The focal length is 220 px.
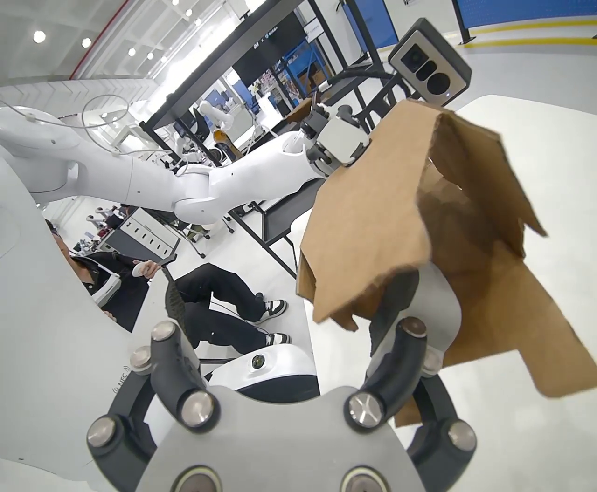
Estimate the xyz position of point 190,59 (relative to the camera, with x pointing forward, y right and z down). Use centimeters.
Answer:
(427.5, -198.7, -384.3)

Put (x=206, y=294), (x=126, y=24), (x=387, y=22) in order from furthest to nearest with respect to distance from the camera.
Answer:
(x=126, y=24) > (x=387, y=22) > (x=206, y=294)

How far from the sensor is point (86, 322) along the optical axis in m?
0.286

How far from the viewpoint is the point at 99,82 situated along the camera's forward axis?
3725 mm

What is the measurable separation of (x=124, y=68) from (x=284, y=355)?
615.3cm

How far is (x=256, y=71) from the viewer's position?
312.6 centimetres

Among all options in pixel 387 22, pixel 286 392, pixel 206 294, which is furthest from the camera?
pixel 387 22

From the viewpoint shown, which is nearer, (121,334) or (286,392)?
(121,334)

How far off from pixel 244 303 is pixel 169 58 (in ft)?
18.853

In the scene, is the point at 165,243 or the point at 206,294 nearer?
the point at 206,294

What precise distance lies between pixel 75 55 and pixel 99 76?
1.826ft

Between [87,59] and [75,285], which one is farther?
[87,59]

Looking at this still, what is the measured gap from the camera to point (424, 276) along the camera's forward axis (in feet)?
0.270

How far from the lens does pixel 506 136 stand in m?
0.388

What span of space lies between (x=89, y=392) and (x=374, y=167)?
39.4cm

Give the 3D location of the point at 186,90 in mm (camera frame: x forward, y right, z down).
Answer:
(698, -334, -513)

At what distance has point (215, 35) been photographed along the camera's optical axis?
411.9cm

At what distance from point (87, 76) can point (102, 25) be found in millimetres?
895

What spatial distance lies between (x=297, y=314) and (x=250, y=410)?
114.9 cm

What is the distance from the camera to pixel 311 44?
3159mm

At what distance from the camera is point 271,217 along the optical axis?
1128mm

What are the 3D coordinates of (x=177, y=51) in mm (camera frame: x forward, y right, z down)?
(4241, -2253, -4024)

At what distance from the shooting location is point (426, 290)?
7.9 cm
